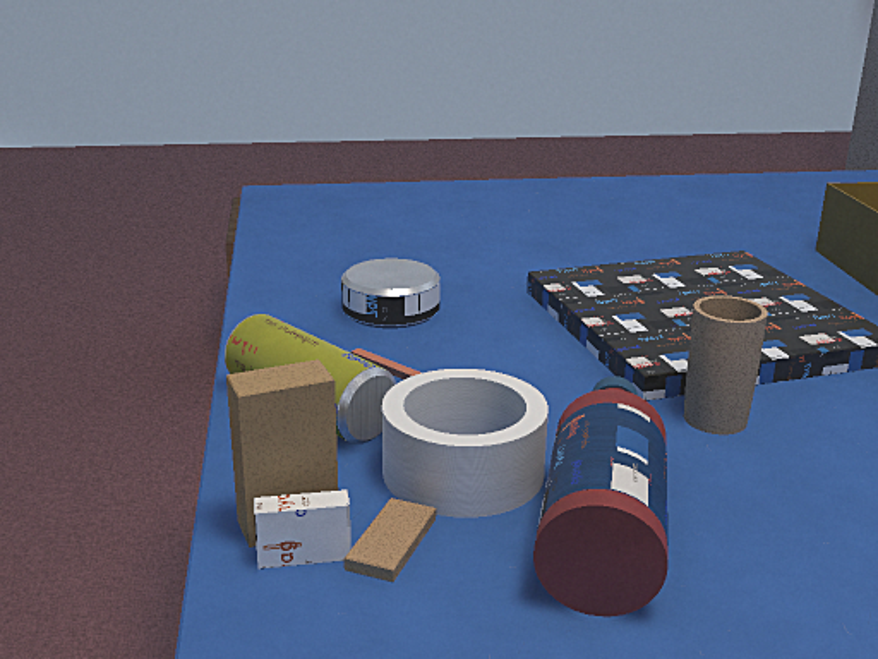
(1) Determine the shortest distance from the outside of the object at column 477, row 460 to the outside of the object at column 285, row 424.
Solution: 0.041 metres
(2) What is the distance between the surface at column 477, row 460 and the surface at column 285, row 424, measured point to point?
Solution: 0.113 metres
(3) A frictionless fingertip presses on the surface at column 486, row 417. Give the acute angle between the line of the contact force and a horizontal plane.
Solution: 0°
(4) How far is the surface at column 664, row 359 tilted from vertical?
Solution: 90°
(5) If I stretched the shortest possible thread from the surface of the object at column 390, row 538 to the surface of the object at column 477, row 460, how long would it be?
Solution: 0.006 metres
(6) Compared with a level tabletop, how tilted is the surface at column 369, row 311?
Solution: 90°
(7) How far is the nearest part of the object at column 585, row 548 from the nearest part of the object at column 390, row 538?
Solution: 0.066 metres
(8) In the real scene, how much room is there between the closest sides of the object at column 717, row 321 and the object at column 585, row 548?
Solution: 0.049 metres
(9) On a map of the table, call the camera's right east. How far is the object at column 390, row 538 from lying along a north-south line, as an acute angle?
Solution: 21°
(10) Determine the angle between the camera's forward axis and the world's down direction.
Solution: 67°
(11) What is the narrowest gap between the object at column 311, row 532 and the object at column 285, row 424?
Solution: 0.006 metres
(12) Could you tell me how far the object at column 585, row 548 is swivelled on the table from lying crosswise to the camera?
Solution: 79°
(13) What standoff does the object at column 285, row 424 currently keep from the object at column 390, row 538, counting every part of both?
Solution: 0.020 metres
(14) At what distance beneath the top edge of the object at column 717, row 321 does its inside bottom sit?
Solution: 0.079 metres
